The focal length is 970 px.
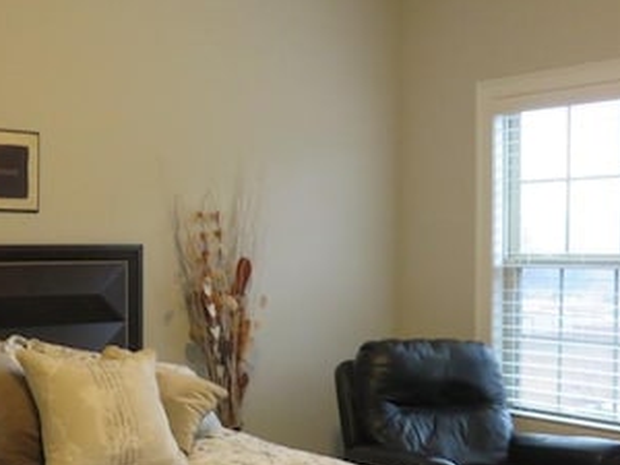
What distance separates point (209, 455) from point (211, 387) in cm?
30

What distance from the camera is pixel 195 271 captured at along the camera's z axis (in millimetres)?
4280

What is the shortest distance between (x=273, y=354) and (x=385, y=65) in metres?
1.64

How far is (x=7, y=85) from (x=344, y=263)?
1.98m

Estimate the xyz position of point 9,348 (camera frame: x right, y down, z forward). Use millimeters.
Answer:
(-997, 384, 3122)

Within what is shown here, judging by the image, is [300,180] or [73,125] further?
[300,180]

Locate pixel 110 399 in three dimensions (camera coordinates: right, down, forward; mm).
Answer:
(-601, 506, 2873)

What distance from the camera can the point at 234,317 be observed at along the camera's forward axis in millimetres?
4292

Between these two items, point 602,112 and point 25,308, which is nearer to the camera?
point 25,308

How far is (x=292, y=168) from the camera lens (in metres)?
4.73

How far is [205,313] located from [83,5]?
4.58 feet

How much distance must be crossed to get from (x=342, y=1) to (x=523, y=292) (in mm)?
1676

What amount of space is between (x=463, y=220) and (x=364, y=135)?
654mm

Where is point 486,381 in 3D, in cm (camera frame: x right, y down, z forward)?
(77, 66, 443)

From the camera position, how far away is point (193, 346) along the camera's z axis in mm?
4264

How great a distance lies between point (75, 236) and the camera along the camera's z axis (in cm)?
389

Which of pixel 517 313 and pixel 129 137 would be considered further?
pixel 517 313

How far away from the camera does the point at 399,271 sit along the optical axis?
5.24 m

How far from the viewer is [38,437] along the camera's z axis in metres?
2.77

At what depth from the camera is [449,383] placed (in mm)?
4402

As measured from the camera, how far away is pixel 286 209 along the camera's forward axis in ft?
15.4
